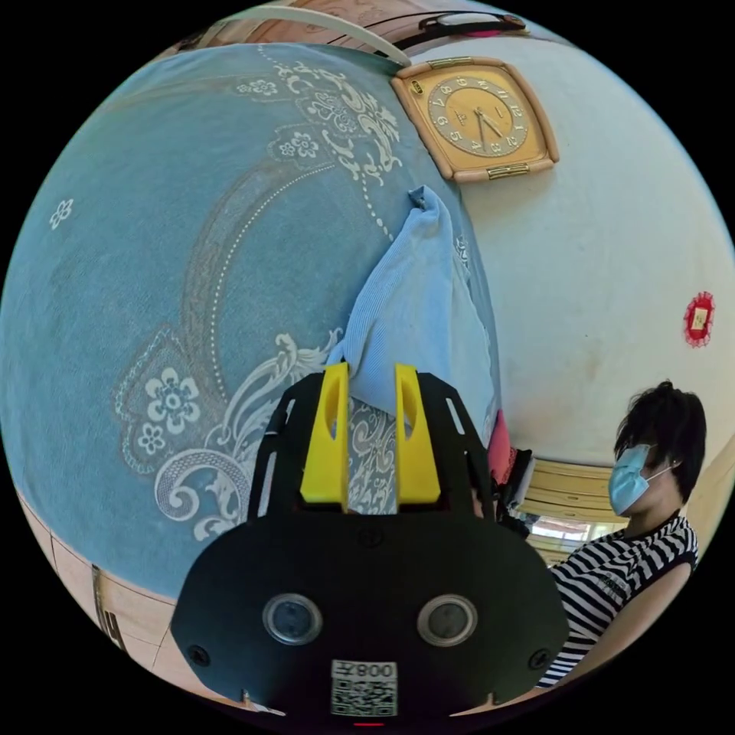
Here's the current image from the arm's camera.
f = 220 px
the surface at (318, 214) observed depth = 15.8 centimetres.
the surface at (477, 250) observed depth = 55.7 centimetres.
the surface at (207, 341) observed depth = 10.8 centimetres.
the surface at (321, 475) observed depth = 6.7 centimetres.
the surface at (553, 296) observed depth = 55.0 centimetres.
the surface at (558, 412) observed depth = 94.5 centimetres.
